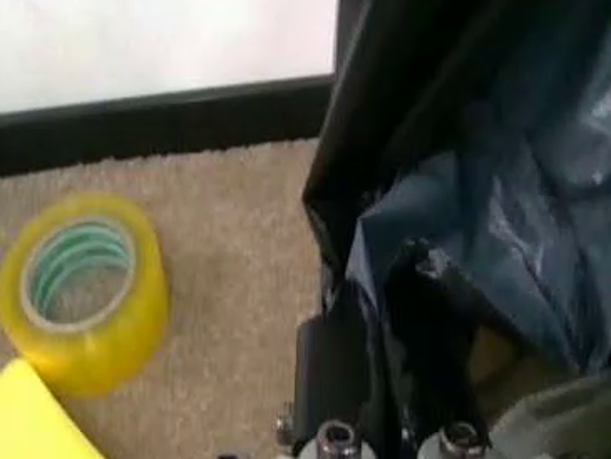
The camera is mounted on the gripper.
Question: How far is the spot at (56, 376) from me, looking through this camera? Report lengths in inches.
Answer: 15.3 in

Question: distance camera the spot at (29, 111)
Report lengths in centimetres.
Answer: 49.7 cm

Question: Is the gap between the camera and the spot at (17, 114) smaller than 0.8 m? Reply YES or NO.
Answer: YES

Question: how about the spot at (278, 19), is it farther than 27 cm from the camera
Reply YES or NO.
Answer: YES

